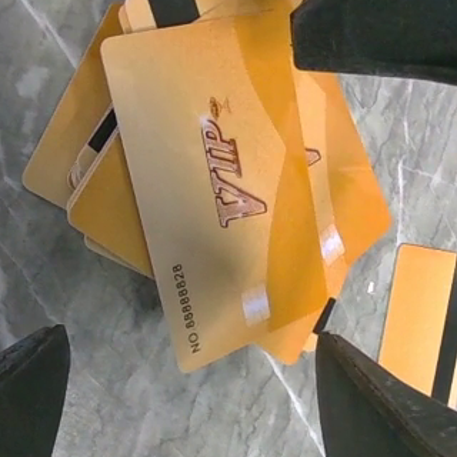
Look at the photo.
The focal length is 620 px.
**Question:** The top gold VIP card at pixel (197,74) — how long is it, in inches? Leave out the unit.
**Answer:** 3.3

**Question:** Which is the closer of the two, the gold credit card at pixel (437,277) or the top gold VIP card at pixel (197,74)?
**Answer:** top gold VIP card

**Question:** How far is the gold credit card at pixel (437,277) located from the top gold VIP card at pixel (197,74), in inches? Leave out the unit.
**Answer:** 5.5

